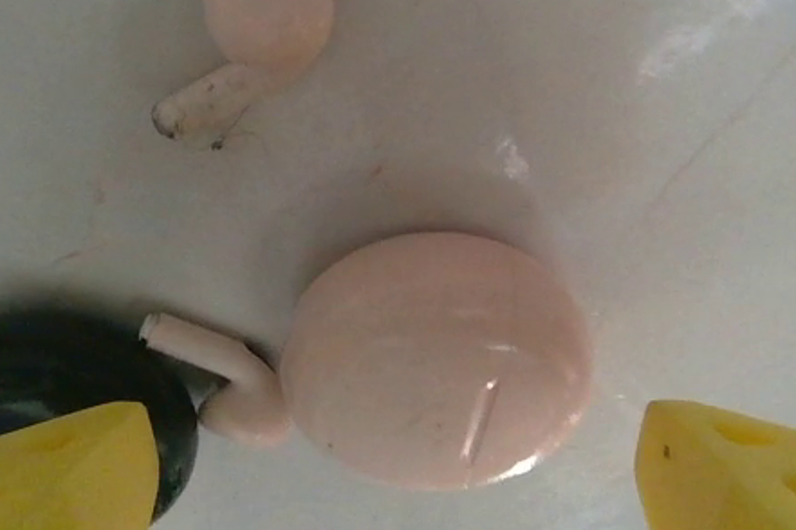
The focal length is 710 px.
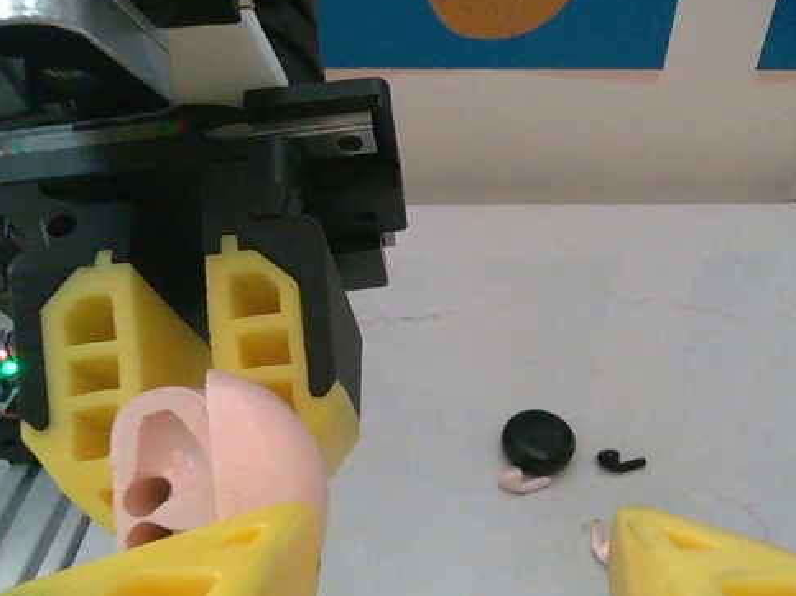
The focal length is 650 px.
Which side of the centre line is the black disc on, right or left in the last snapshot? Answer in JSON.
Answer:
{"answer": "right"}
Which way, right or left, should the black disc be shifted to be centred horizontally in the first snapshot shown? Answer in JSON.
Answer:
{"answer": "right"}
